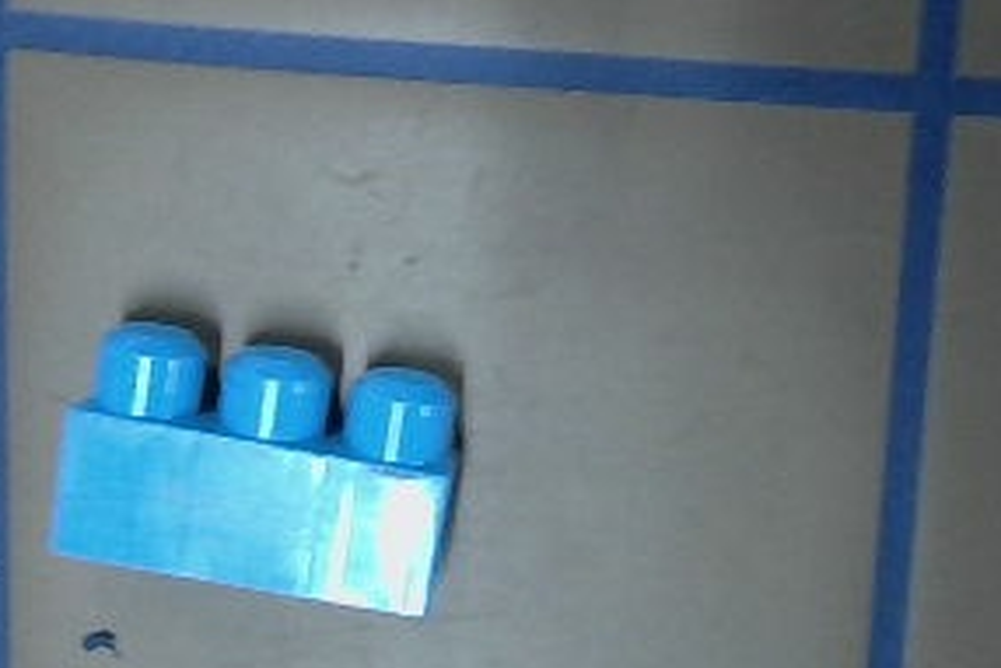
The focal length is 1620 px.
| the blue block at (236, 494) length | 9.6 centimetres |
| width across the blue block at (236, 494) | 6.0 centimetres |
